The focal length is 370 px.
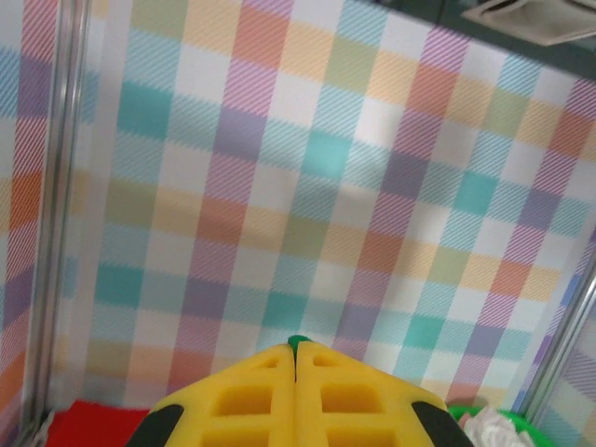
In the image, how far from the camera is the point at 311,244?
0.779 metres

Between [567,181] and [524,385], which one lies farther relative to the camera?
[524,385]

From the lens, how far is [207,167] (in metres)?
0.701

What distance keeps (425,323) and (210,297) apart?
51.1 centimetres

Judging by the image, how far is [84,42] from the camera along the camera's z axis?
1.990 feet

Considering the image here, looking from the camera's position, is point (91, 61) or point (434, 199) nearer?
point (91, 61)

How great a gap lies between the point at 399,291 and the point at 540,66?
1.793 feet

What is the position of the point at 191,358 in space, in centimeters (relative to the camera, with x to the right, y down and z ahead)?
(-22.5, 29.6, 80.8)

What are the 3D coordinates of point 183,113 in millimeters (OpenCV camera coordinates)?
(-199, -204, 667)

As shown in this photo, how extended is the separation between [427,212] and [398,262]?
0.417ft

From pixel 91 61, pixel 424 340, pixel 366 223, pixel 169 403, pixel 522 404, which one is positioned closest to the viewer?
pixel 169 403

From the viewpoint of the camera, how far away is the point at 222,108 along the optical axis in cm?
67.4

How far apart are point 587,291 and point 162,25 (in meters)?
1.119

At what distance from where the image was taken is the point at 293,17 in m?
0.642

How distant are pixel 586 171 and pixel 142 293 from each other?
1.014 metres

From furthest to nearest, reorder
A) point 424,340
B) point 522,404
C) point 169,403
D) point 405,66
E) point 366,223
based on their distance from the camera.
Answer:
point 522,404 → point 424,340 → point 366,223 → point 405,66 → point 169,403

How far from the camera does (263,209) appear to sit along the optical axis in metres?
0.741

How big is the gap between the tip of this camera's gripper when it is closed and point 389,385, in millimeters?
31

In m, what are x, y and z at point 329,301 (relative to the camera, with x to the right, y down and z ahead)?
(0.082, 0.172, 0.822)

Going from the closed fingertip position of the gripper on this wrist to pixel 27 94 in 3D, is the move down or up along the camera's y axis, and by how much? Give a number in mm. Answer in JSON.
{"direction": "up", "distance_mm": 224}

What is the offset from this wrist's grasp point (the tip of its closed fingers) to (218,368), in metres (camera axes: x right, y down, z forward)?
(-0.169, 0.290, 0.732)

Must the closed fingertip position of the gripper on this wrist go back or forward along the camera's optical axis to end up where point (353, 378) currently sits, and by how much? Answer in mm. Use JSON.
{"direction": "back", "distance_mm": 22}

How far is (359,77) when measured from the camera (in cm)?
69.0

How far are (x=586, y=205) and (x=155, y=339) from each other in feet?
3.390

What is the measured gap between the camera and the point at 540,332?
37.28 inches

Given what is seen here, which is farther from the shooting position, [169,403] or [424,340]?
[424,340]

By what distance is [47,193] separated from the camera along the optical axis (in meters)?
0.643
